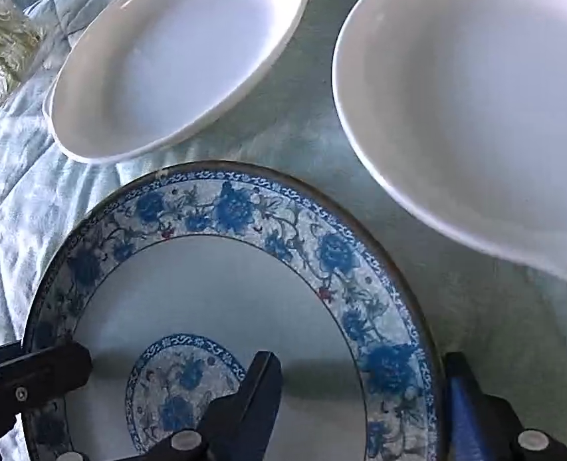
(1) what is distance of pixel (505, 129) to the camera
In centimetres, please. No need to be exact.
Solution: About 13 centimetres.
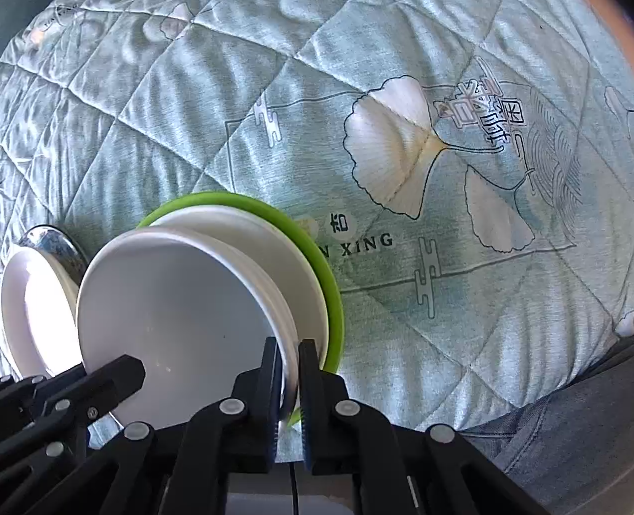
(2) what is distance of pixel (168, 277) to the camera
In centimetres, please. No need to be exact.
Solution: About 13 centimetres.
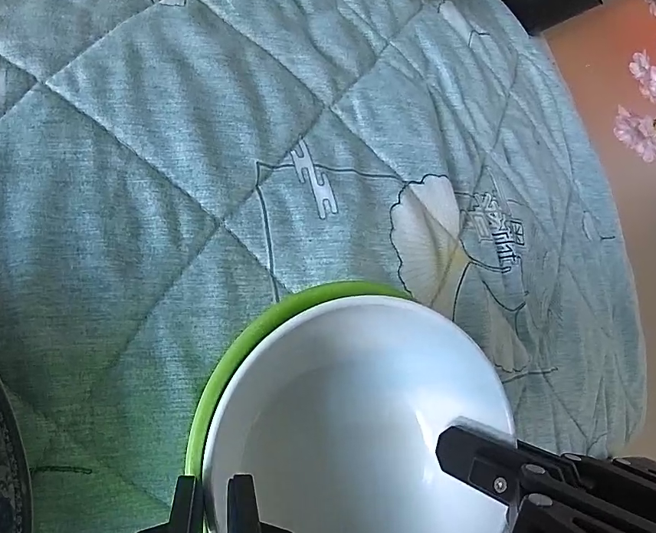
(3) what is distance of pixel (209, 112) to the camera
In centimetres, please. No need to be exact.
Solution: About 21 centimetres.
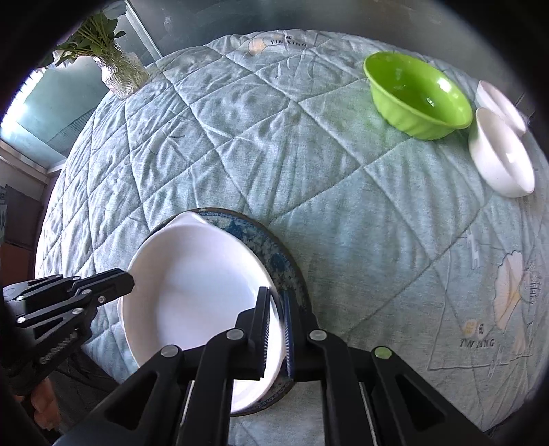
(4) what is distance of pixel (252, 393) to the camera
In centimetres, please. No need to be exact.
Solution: About 11 centimetres.
